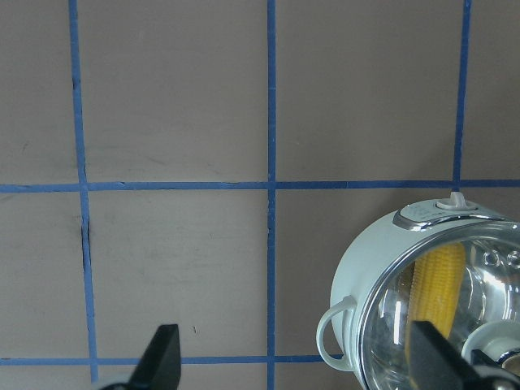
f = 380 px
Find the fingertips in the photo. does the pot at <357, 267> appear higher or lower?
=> Higher.
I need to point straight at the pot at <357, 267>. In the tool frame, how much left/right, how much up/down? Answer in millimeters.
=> 92 millimetres right and 47 millimetres down.
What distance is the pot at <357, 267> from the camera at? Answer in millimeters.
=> 412 millimetres.
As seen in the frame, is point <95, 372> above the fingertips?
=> No.
